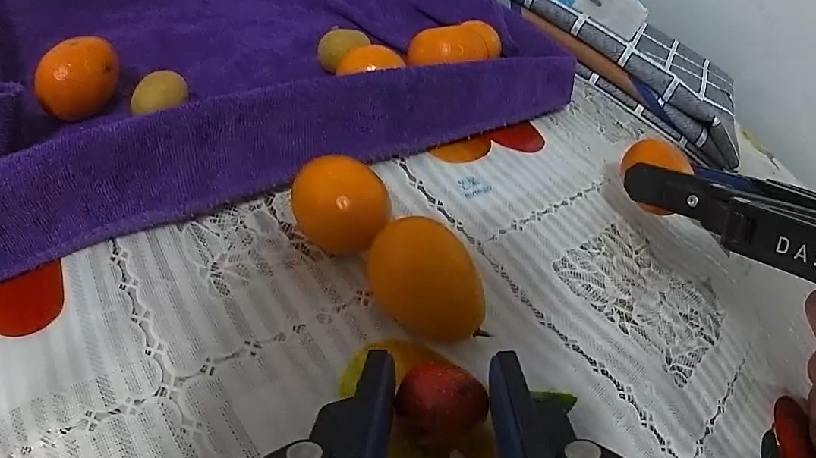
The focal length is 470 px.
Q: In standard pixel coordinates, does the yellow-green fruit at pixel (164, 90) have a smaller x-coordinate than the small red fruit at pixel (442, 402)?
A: yes
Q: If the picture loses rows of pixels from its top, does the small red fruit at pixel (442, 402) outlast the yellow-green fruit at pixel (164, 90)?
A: yes
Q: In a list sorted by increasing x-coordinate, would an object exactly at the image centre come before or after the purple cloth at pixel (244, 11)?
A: after
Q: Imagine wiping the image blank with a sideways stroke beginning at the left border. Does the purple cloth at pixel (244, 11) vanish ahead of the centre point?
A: yes
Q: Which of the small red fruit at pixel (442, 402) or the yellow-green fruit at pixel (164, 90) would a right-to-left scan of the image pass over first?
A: the small red fruit
